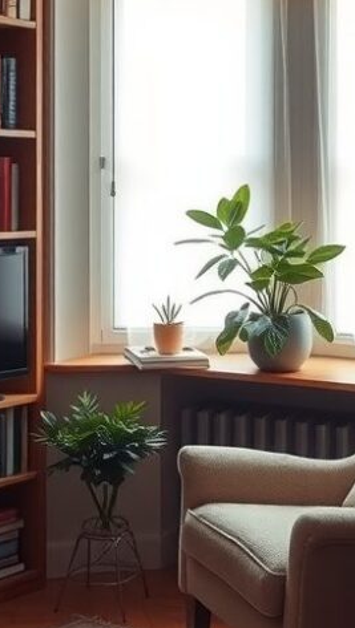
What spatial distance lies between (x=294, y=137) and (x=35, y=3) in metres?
1.07

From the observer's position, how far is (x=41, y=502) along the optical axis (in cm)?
422

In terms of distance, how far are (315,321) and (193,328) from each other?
0.60 m

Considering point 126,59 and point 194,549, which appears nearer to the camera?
point 194,549

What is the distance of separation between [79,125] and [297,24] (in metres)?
0.88

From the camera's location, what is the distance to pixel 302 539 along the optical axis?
275 centimetres

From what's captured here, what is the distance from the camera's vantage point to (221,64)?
4521mm

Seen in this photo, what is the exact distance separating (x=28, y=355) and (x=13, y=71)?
37.4 inches

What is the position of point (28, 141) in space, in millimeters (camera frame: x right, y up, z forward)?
(-502, 581, 4127)

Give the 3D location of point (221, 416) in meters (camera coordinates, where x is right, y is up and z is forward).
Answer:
(0.15, -0.35, 4.32)

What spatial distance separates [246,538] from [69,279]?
1.60 m

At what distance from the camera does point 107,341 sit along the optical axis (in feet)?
15.0

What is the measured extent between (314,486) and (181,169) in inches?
62.8

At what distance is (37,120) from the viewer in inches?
162

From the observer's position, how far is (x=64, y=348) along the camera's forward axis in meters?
4.38

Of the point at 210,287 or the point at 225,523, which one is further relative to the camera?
the point at 210,287

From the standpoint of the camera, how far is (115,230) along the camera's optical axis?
4.56 m

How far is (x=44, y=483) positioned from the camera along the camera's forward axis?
4.23 meters

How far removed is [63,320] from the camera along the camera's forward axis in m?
4.37

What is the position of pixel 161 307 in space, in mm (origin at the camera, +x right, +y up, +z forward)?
(-58, 25, 4505)
